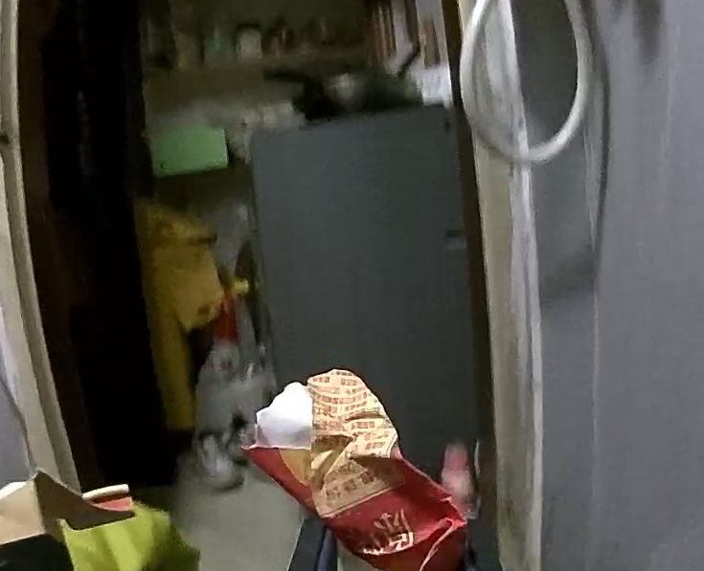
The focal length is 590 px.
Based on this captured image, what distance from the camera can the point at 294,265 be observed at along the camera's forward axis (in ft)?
3.73

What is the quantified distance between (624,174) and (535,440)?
41.0 centimetres

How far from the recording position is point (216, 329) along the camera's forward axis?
68.00 inches

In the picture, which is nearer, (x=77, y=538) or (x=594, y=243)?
(x=77, y=538)

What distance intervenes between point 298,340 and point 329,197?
0.29m

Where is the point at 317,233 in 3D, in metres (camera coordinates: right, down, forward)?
(-0.067, -0.101, 1.140)

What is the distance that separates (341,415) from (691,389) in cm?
60.0

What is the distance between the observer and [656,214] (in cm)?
62.5

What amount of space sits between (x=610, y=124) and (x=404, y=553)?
73.6 cm

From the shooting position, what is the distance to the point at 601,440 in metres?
0.81

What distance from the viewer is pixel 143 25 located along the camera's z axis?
6.222 feet

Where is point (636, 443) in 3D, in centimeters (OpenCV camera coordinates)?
(38.0, 20.1, 70.1)

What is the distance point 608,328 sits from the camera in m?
0.77

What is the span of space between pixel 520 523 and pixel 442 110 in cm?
80.4

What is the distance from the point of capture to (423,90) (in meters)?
1.42

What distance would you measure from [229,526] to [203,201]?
3.526ft

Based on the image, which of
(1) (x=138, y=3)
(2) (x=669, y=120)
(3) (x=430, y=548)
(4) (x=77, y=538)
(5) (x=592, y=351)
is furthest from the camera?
(1) (x=138, y=3)

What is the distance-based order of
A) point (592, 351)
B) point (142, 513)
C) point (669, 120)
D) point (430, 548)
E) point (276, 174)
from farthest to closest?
point (276, 174)
point (592, 351)
point (669, 120)
point (142, 513)
point (430, 548)

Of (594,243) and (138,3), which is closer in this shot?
(594,243)

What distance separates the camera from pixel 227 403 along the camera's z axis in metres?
1.65

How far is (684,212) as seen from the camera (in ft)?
1.87

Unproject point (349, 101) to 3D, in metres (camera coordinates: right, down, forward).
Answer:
(-0.010, -0.428, 1.322)
